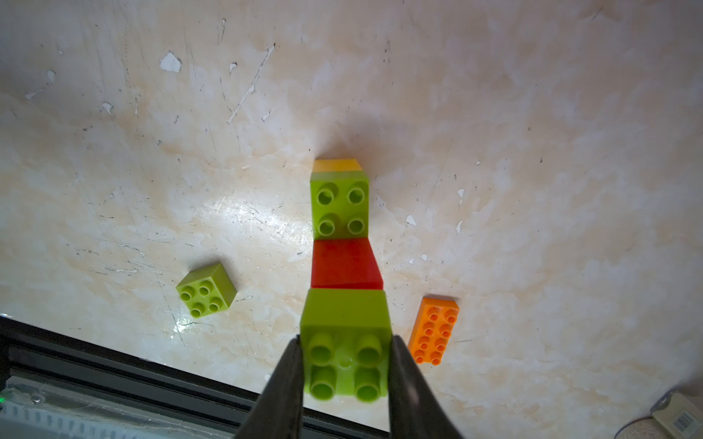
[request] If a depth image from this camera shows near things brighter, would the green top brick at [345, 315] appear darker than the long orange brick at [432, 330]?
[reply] No
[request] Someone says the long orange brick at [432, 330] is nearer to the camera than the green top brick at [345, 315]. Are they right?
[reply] No
